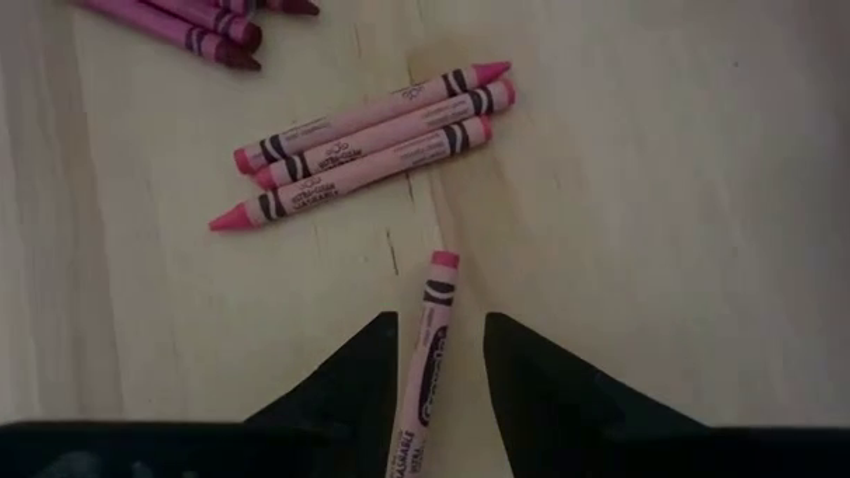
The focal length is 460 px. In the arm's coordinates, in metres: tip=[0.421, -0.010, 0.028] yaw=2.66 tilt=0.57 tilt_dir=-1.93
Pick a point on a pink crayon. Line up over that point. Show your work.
Pink crayon: pixel (429, 352)
Where the gripper would land: (445, 339)
Offset right in the image ≈ -0.004 m
Offset up in the image ≈ -0.004 m
Image right, in the arm's axes = (cos(yaw), sin(yaw)) = (cos(2.66), sin(2.66)) = (-0.886, 0.463)
Image up, in the arm's axes = (-sin(yaw), cos(yaw)) = (-0.463, -0.886)
Move = offset right × image right + offset up × image up = -0.004 × (-0.886, 0.463) + (-0.004) × (-0.463, -0.886) = (0.005, 0.002) m
Goal = tip + move = (0.421, -0.010) + (0.005, 0.002) = (0.426, -0.008) m
Distance to move = √(0.005² + 0.002²) = 0.005 m
Already lined up (within 0.02 m)? 0.005 < 0.02, so yes
